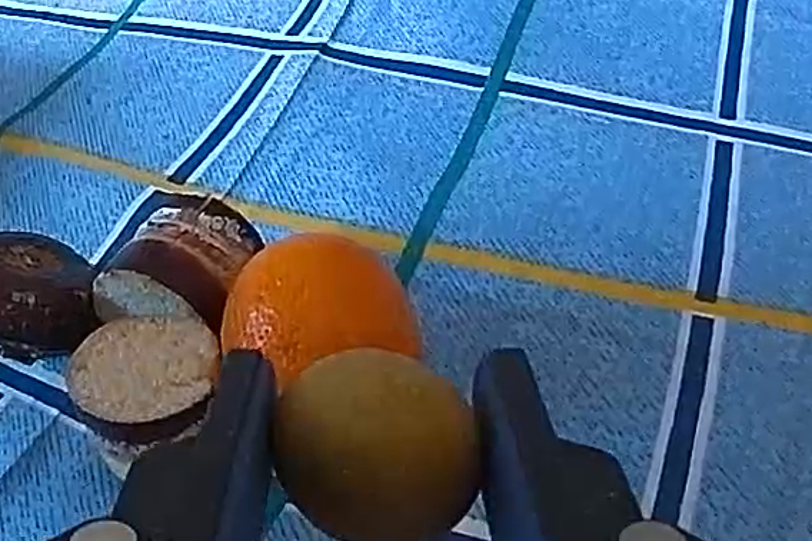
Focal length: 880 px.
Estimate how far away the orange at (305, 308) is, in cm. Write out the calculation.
Actual size ≈ 3.6 cm
Opposite edges: (221, 330), (401, 284)
Size in pixels = √((401 − 221)² + (330 − 284)²) = 186 px
Distance = focal length × actual size ÷ size in pixels = 880 × 3.6 ÷ 186 = 17.0 cm
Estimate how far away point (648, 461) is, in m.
0.17
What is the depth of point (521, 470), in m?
0.09
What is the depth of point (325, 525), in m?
0.10
